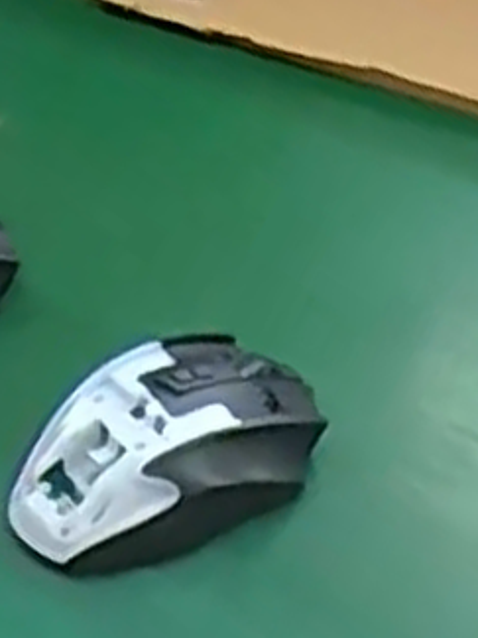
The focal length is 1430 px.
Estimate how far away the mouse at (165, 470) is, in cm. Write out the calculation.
Edge pixels: (10, 531), (309, 385)
Physical size ≈ 11.8 cm
Size in the image = sqrt((309 - 10)^2 + (531 - 385)^2) = 333 px
Distance = focal length * physical size / size in the image = 1430 * 11.8 / 333 = 50.7 cm
